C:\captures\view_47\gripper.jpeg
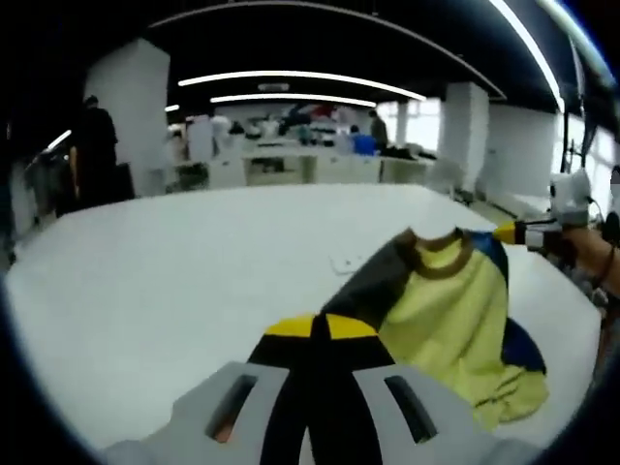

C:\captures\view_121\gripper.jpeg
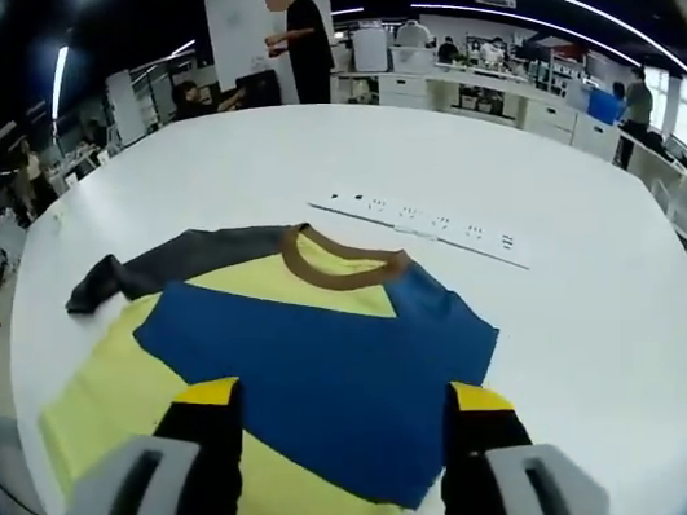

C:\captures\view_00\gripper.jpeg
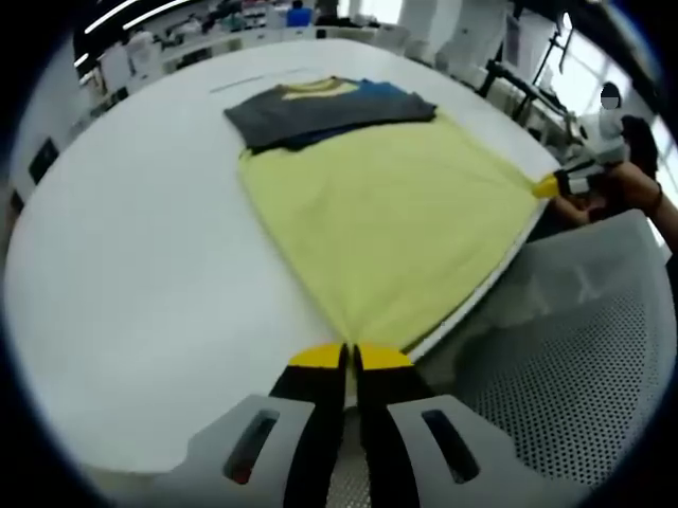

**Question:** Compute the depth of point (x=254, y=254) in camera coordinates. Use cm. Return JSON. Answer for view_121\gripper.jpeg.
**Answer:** {"estimate_cm": 30}

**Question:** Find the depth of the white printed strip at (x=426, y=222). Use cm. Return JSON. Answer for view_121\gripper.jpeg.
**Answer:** {"estimate_cm": 31}

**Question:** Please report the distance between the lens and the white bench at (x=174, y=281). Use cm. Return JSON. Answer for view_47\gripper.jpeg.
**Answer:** {"estimate_cm": 30}

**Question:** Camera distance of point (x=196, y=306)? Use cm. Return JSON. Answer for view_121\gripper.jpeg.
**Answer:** {"estimate_cm": 24}

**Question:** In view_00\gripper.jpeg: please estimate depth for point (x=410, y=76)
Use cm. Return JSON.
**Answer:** {"estimate_cm": 47}

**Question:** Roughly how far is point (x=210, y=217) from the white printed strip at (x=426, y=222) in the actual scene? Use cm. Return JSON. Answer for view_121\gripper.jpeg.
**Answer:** {"estimate_cm": 31}

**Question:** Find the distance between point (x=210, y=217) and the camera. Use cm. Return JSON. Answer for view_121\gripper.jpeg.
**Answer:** {"estimate_cm": 37}

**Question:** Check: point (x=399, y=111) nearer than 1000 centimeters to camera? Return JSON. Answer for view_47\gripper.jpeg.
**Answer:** {"estimate": true}

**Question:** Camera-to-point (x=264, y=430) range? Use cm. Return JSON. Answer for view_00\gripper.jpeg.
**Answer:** {"estimate_cm": 5}

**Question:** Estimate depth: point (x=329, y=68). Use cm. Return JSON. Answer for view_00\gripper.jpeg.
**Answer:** {"estimate_cm": 43}

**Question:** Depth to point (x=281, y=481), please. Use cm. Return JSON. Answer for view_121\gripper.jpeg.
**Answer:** {"estimate_cm": 13}

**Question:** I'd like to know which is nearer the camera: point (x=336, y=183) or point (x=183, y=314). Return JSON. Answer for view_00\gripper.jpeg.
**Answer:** {"estimate": "point (x=183, y=314)"}

